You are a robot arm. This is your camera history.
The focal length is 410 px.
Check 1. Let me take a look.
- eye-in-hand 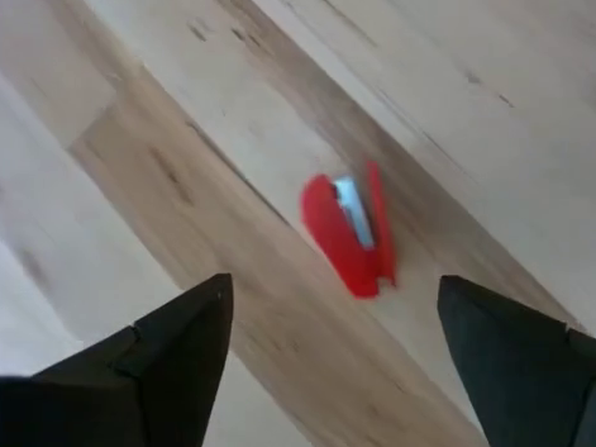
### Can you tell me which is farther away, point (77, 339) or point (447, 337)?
Point (77, 339).

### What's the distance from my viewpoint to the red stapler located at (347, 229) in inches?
Roughly 4.7 in.

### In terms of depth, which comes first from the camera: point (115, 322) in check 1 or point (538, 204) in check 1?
Point (538, 204) in check 1.

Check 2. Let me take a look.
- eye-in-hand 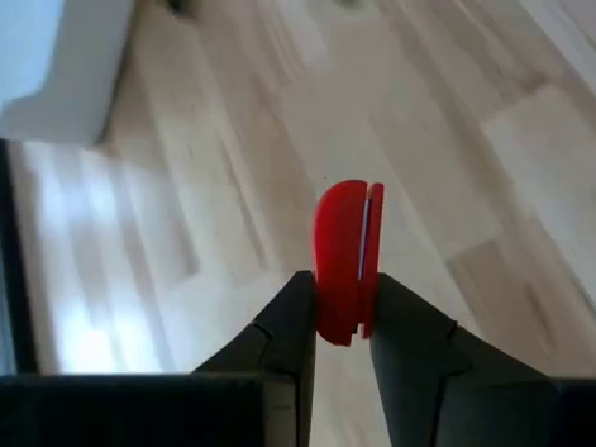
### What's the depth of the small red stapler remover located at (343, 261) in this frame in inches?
Roughly 3.7 in.

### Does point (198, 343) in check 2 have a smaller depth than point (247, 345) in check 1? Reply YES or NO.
NO.

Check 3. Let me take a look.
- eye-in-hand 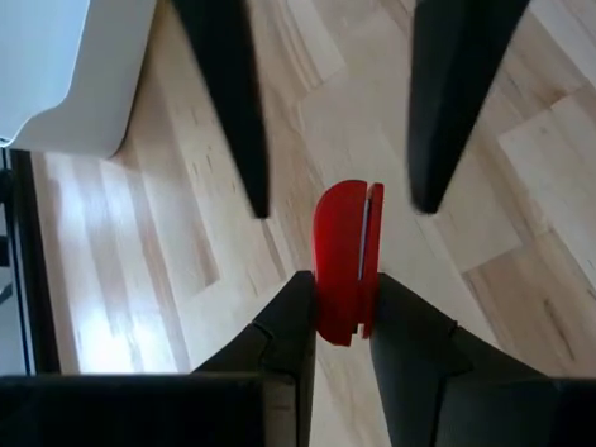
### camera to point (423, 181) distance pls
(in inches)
Roughly 3.6 in.

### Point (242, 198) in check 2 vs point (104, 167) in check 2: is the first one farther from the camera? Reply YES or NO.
NO.

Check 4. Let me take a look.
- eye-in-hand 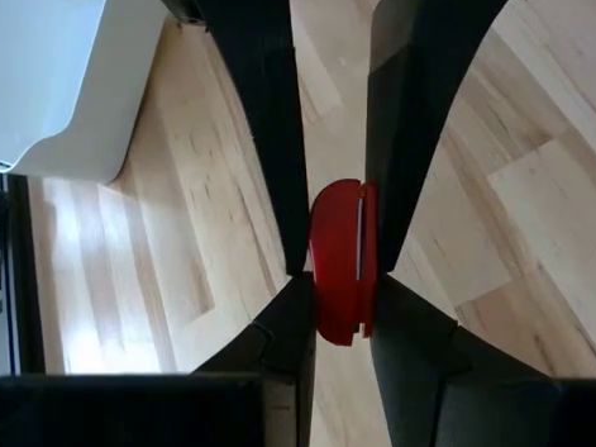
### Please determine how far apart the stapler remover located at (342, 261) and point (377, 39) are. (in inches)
Roughly 2.5 in.

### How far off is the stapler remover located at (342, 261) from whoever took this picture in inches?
Roughly 3.7 in.

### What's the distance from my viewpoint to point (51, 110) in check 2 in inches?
Roughly 11.7 in.

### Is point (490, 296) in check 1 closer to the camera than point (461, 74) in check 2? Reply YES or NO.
YES.

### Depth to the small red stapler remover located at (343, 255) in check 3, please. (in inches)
Roughly 3.7 in.

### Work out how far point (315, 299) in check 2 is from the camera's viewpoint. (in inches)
Roughly 3.6 in.

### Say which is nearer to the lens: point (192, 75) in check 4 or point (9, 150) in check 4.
Point (192, 75) in check 4.

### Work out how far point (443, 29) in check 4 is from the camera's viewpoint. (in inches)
Roughly 3.2 in.

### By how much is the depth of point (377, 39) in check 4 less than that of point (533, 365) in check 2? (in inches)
1.9 in.

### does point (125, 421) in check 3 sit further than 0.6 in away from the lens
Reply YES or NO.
YES.

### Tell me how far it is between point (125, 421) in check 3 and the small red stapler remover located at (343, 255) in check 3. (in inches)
Roughly 2.6 in.

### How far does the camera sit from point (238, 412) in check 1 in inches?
Roughly 5.4 in.

